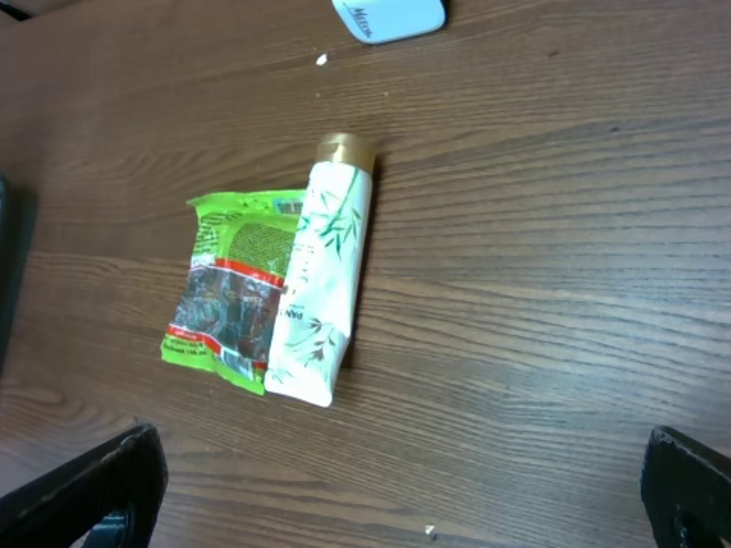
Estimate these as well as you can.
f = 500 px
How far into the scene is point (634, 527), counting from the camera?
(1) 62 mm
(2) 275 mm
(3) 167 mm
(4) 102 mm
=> 2
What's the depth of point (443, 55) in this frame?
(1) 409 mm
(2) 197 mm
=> 1
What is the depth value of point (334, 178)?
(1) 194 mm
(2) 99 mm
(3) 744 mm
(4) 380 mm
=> 4
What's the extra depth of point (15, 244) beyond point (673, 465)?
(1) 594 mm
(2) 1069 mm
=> 1
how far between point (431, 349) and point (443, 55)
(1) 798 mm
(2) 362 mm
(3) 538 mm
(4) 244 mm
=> 4
